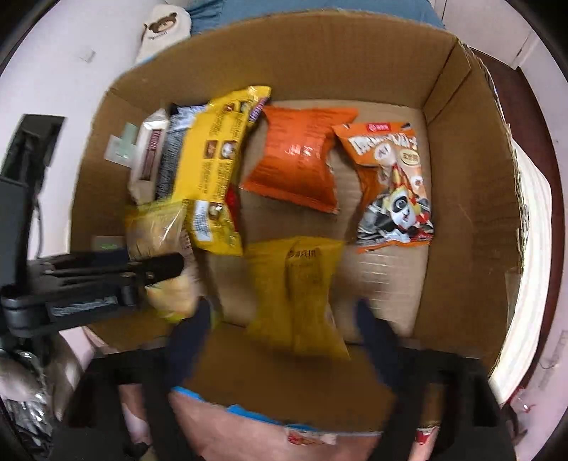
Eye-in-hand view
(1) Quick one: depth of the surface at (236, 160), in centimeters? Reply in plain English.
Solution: The camera is separated from the surface at (236, 160) by 17.5 cm.
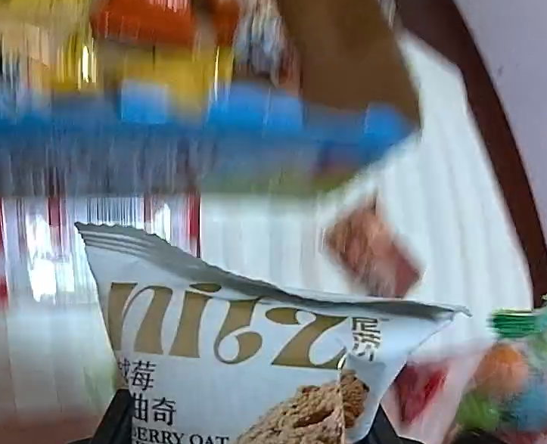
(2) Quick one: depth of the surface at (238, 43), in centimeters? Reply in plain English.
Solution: The camera is separated from the surface at (238, 43) by 31.2 cm.
